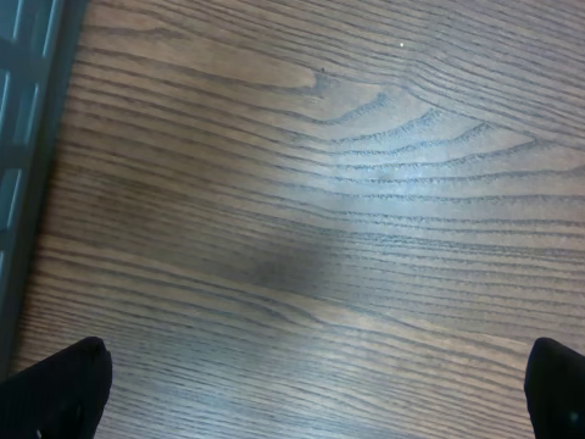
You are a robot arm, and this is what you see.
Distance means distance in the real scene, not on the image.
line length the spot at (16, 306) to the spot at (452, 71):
267 mm
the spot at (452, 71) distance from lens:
215 mm
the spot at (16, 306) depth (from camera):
214 mm
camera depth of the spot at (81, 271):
224 mm
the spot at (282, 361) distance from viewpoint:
232 mm
